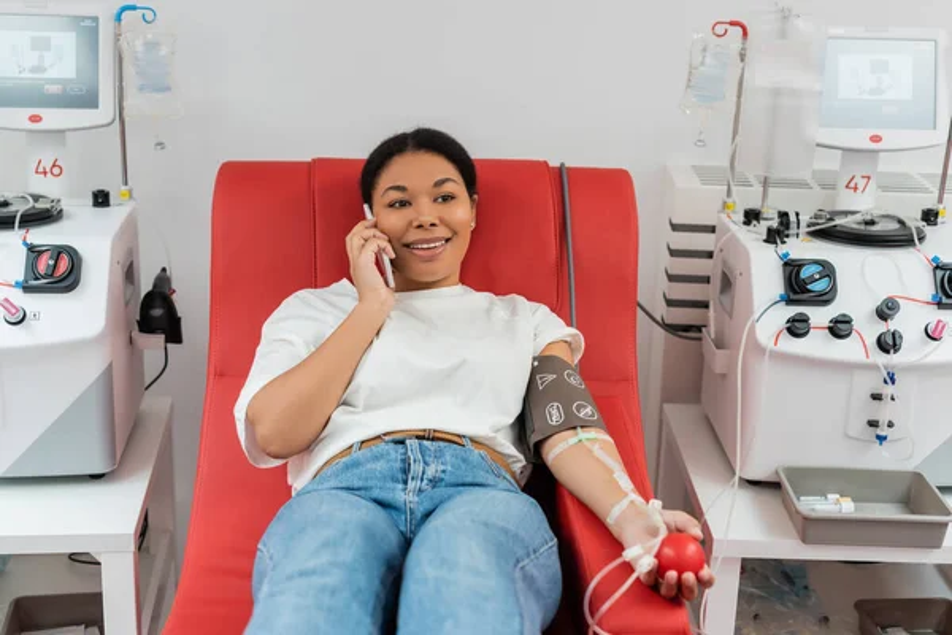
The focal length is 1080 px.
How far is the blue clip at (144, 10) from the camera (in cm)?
194.6
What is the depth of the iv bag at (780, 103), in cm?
195.3
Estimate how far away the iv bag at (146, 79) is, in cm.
202.7
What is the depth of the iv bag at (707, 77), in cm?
204.5
